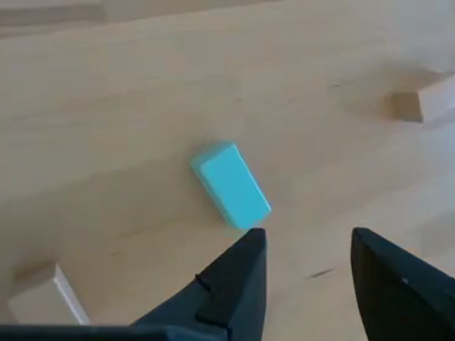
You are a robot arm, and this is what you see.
[request] Are my finger tips less than 40 cm off from the pale tan block at (42, 302)?
[reply] Yes
[request] How far must I push the gripper forward so the fingertips line up with the teal block at (220, 168)? Measure in centimetres. Number only.
[reply] 16.5
[request] Gripper pointing at the teal block at (220, 168) with under 4 cm of offset from its axis?
[reply] No
